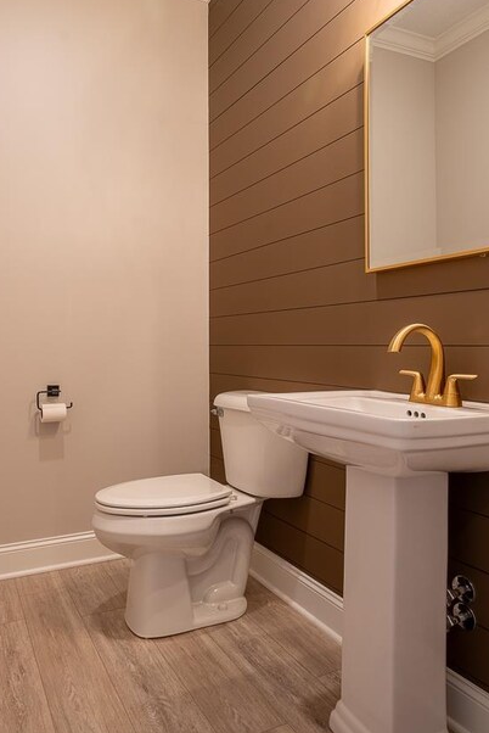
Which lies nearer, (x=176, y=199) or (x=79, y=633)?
(x=79, y=633)

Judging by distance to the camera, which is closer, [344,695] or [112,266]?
[344,695]

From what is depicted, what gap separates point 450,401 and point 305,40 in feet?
4.65

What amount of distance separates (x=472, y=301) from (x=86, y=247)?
1646mm

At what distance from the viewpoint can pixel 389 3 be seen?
1589 mm

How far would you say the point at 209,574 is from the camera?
6.36 ft

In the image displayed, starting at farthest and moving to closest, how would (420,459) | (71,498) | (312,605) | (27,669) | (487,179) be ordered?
(71,498), (312,605), (27,669), (487,179), (420,459)

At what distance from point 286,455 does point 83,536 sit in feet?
3.51

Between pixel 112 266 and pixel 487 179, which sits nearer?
pixel 487 179

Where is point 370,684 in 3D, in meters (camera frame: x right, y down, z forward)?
(0.28, 0.73, 1.28)

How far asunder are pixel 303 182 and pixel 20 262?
1.22 m

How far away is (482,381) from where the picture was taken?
137 cm

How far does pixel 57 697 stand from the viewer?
4.88 feet

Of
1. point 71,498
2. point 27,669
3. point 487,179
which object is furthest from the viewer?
point 71,498

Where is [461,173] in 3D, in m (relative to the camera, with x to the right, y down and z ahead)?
(0.55, -0.50, 1.42)

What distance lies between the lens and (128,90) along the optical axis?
244cm

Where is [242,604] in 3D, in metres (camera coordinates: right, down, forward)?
(-0.01, 0.85, 1.97)

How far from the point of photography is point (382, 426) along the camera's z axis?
1047 millimetres

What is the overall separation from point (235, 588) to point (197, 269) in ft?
4.82

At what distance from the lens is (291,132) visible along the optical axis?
2.04 meters

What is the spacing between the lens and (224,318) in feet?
8.37

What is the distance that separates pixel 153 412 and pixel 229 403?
636mm

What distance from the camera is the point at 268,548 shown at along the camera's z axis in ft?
7.44
